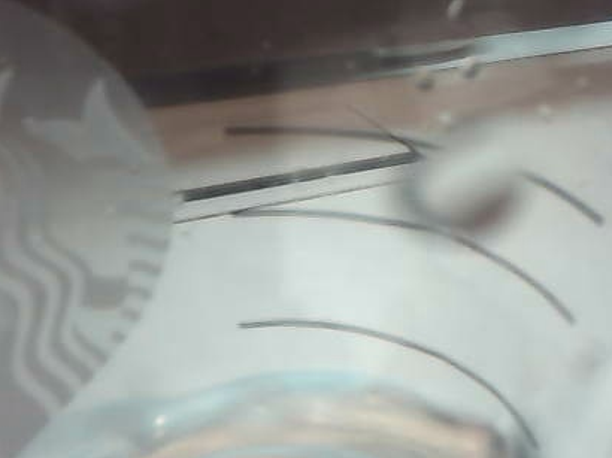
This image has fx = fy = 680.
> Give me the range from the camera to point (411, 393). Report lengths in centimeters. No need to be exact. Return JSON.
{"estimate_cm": 17}
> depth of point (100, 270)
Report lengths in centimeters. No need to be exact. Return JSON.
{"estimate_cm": 23}
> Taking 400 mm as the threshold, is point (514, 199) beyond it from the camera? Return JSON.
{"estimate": false}
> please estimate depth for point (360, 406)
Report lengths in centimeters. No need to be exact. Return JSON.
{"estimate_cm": 17}
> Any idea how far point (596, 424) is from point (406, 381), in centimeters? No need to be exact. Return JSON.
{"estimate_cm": 5}
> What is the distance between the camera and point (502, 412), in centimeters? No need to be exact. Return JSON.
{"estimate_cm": 16}
